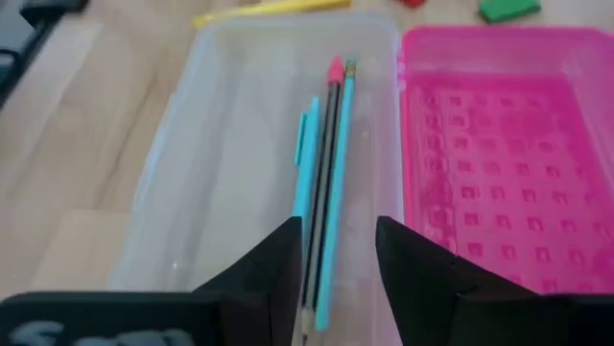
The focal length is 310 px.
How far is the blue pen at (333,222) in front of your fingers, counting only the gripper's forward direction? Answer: Counting only the direction the gripper points, the blue pen at (333,222) is ahead of the jaw tips by 5.5cm.
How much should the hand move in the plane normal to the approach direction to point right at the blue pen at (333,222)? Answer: Aligning the claw with the blue pen at (333,222) in the end effector's frame takes 0.3cm to the right and 2.9cm down.
